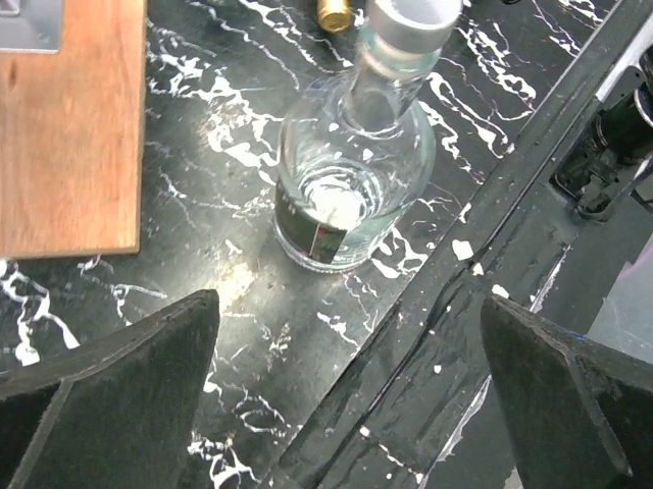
The spot at <163, 394> lies at roughly 11 centimetres from the camera.
The segment joining the spot at <231, 318> and the spot at <431, 360> has a length of 17 centimetres.
Relative to the camera, the spot at <423, 150> sits at a depth of 24 centimetres.
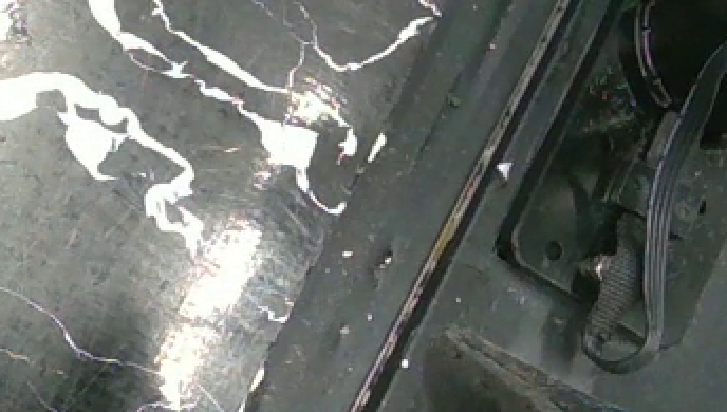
The spot at <660, 320> lies at roughly 31 centimetres from the camera.
The segment joining the spot at <660, 320> and the spot at <375, 216> has a length of 9 centimetres.
Relative to the camera, the spot at <375, 216> sits at a depth of 31 centimetres.
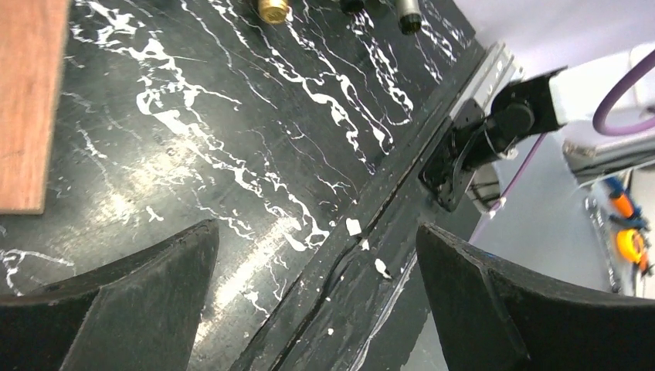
The spot at <613, 231> lies at roughly 67 centimetres from the camera.
The segment joining the spot at <266, 276> and the spot at <510, 117> has a length of 32 centimetres.
Relative to the camera, the spot at <510, 117> sits at a depth of 37 centimetres.
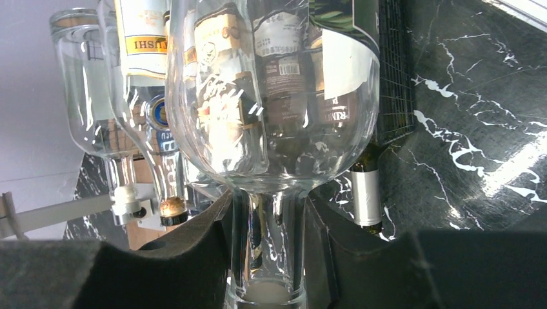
The spot at <82, 14> lies at roughly 30 centimetres from the camera.
The segment joining the spot at <66, 176> and the spot at <329, 200> has a length of 74 centimetres.
Relative to the camera, the spot at <316, 107> sits at a depth of 10 centimetres.
